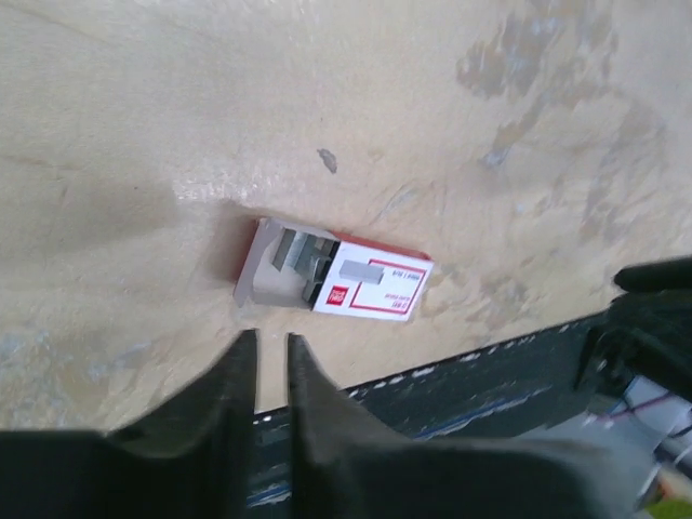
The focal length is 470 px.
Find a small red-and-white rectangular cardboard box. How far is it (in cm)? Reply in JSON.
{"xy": [374, 273], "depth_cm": 23.0}
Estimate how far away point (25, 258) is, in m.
0.163
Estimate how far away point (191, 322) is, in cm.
20.9
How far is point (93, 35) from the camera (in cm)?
14.4
